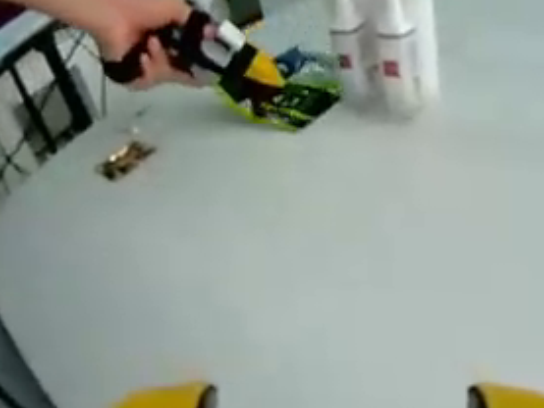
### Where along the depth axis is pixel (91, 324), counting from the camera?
10.2in

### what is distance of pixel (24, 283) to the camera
12.6in

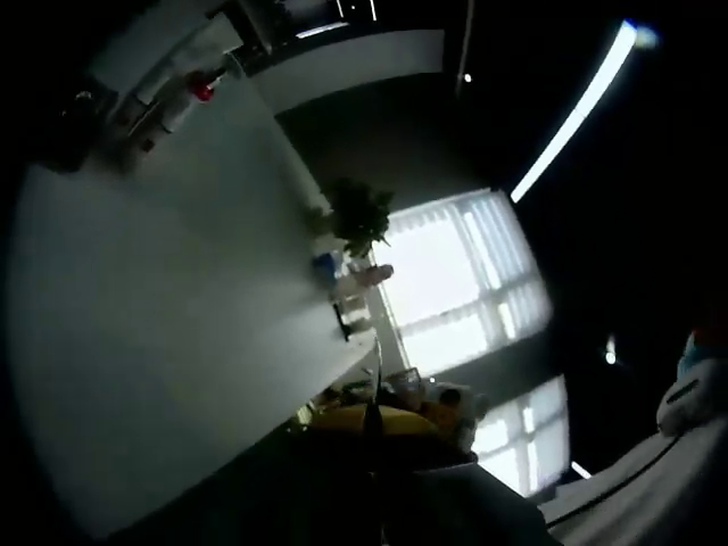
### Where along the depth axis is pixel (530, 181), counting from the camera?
66.5in

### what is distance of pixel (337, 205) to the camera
38.9in

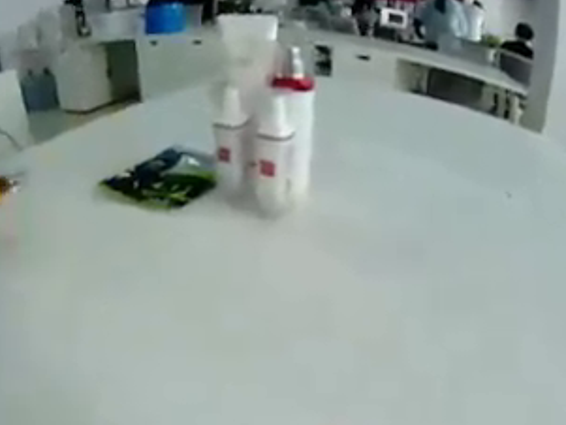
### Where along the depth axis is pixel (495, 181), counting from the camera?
21.4in

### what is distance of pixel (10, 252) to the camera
11.8in

